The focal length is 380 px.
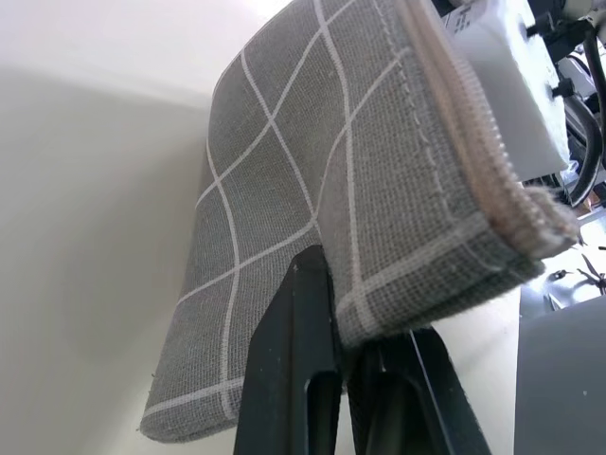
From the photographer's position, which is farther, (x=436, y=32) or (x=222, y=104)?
(x=222, y=104)

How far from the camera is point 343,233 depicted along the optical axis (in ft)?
0.230

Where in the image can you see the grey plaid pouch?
(312,217)

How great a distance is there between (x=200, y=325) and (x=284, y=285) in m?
0.051

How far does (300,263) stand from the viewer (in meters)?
0.075

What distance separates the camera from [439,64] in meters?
0.067

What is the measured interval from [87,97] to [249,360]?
0.183 m

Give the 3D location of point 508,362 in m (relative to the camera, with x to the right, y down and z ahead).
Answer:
(0.147, 0.095, 0.263)

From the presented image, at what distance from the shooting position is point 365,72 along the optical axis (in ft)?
0.269

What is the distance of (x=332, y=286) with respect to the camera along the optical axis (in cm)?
6.9

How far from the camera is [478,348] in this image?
0.826ft

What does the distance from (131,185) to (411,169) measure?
0.148 meters

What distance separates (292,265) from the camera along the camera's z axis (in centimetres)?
7.5

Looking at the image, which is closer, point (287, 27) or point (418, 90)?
point (418, 90)

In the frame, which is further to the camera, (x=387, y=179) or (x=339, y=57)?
(x=339, y=57)

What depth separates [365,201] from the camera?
0.068 metres

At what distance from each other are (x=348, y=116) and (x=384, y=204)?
2.7cm

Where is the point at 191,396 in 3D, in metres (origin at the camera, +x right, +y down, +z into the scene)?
(-0.027, 0.041, 0.091)
